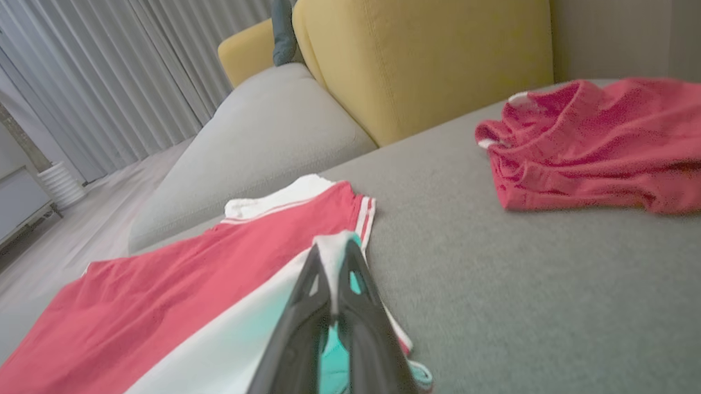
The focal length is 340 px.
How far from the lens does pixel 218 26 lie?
11.172ft

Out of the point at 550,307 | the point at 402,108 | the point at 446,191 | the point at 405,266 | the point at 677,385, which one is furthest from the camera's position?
the point at 402,108

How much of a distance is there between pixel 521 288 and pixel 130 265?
375mm

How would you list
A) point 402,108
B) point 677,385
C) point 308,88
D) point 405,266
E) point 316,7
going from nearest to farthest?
point 677,385, point 405,266, point 402,108, point 316,7, point 308,88

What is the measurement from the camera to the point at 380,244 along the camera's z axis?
0.28 m

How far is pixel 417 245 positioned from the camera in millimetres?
262

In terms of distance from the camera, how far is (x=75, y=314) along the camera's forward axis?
34.1cm

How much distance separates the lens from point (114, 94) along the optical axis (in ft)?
11.40

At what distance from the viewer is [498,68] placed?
58.3cm

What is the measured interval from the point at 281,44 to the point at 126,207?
1531mm

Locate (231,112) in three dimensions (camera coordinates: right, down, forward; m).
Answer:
(-0.494, -0.351, 1.424)

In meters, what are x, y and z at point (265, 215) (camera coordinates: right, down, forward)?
(-0.095, 0.020, 0.377)

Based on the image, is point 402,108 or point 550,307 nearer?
point 550,307

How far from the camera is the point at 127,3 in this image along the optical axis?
3177 millimetres

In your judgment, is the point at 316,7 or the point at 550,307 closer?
the point at 550,307

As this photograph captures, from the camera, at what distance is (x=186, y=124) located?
3.72 meters

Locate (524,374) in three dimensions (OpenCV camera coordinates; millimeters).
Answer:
(86, 88, 166)

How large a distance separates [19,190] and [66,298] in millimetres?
3066

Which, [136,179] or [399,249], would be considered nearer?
[399,249]

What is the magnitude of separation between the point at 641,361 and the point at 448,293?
0.10 meters

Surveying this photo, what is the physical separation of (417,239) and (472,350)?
100 millimetres

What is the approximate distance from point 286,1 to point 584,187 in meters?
2.49

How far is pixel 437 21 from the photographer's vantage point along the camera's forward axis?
1.760 feet
